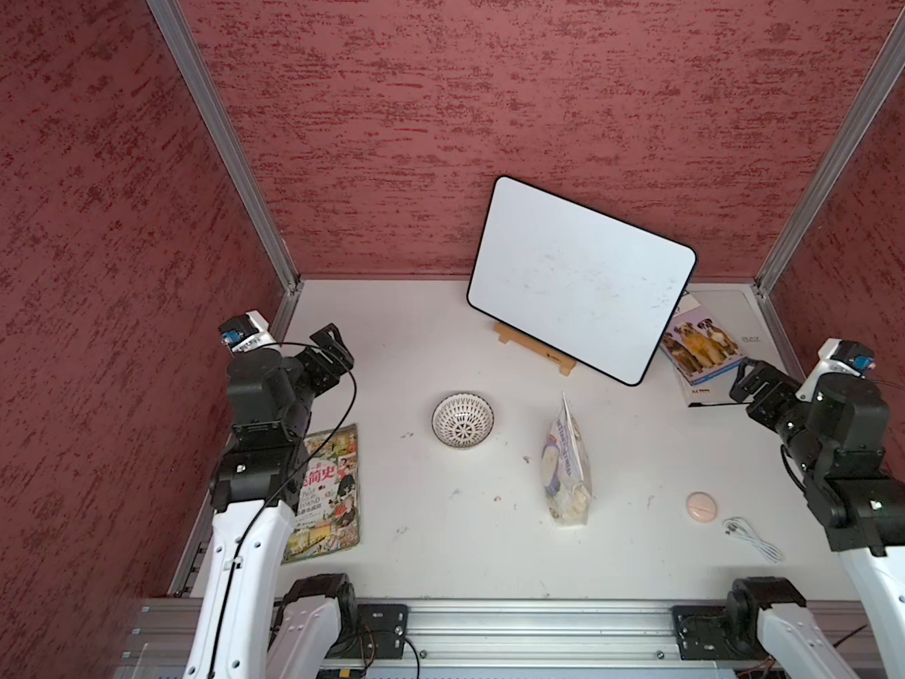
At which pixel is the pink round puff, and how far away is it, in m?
(701, 507), 0.865 m
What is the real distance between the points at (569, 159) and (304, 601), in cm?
88.0
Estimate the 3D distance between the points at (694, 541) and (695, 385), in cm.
30.1
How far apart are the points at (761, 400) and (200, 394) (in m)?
0.930
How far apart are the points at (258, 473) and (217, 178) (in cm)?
71.6
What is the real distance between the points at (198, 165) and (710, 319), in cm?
107.8
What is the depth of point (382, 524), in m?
0.853
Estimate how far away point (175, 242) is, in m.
0.842
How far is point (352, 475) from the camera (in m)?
0.901
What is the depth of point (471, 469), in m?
0.919
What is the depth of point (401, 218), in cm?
112.5
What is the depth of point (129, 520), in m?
0.742
